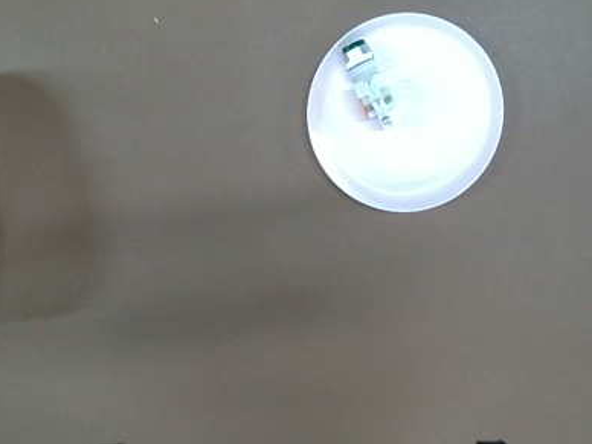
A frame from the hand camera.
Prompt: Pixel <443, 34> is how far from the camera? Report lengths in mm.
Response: 542

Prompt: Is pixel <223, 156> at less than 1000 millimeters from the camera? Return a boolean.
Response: true

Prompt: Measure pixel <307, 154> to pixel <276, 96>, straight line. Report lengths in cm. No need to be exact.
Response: 6

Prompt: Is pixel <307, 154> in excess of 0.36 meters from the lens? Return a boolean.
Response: true

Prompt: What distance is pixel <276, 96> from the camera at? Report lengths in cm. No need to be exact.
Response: 58

